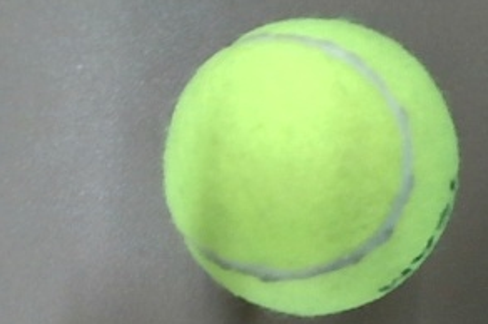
width of the yellow-green tennis ball seen at (310, 151)?
Approx. 6.3 cm.
For this image, determine the depth of the yellow-green tennis ball seen at (310, 151).
Approx. 12.9 cm.
